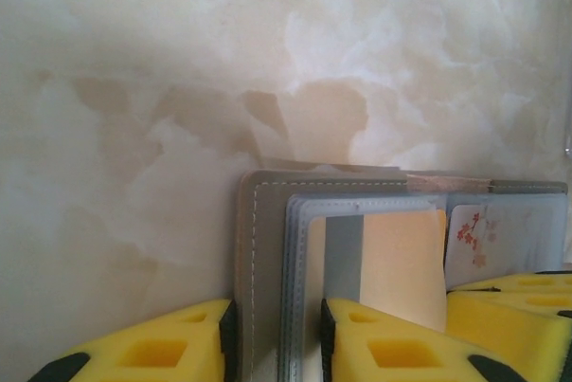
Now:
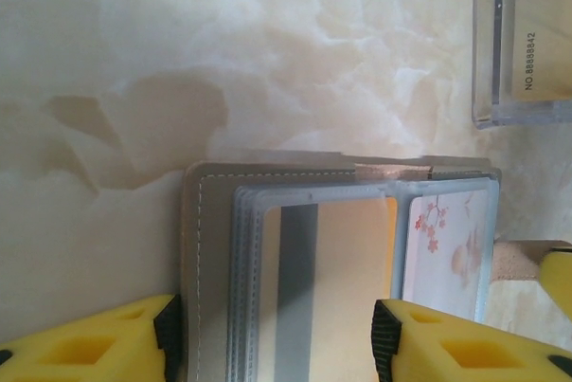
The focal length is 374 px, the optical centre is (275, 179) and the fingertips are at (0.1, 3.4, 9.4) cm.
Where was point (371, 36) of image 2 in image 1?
[485, 62]
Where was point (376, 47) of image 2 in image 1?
[488, 73]
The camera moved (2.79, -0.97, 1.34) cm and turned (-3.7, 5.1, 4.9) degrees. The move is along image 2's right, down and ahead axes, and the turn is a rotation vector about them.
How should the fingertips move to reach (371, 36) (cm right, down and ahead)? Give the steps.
Same point in image 1: (485, 62)
Lens distortion: small
Without the rotation = (485, 62) rotated by (3.7, -5.1, -4.9) degrees = (436, 25)
Disparity in x = 436 − 371 = 65 px
Pixels from centre = 436 − 275 = 161 px
Depth = (focal length × move right − pixels from centre × move ahead) ÷ disparity = (374 × 2.79 − 161 × 1.34) ÷ 65 = (1043.46 − 215.74) ÷ 65 = 827.72 ÷ 65 = 12.7 cm
Right of the camera = (x − centre x) × depth ÷ focal length = (371 − 275) × 12.7 ÷ 374 = 3.3 cm
Down from the camera = (y − centre y) × depth ÷ focal length = (36 − 179) × 12.7 ÷ 374 = -4.9 cm
Offset = (right, down, depth) − fingertips = (3.3, -4.9, 12.7) − (0.1, 3.4, 9.4) = (3.2, -8.3, 3.3) cm
Would closing now pinch that exact spot? no
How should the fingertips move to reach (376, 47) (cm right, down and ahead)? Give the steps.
Same point in image 1: (488, 73)
Lens distortion: small
Without the rotation = (488, 73) rotated by (3.7, -5.1, -4.9) degrees = (440, 36)
Disparity in x = 440 − 376 = 64 px
Pixels from centre = 440 − 275 = 165 px
Depth = (focal length × move right − pixels from centre × move ahead) ÷ disparity = (374 × 2.79 − 165 × 1.34) ÷ 64 = (1043.46 − 221.1) ÷ 64 = 822.36 ÷ 64 = 12.8 cm
Right of the camera = (x − centre x) × depth ÷ focal length = (376 − 275) × 12.8 ÷ 374 = 3.5 cm
Down from the camera = (y − centre y) × depth ÷ focal length = (47 − 179) × 12.8 ÷ 374 = -4.5 cm
Offset = (right, down, depth) − fingertips = (3.5, -4.5, 12.8) − (0.1, 3.4, 9.4) = (3.4, -7.9, 3.4) cm
Would closing now pinch that exact spot? no
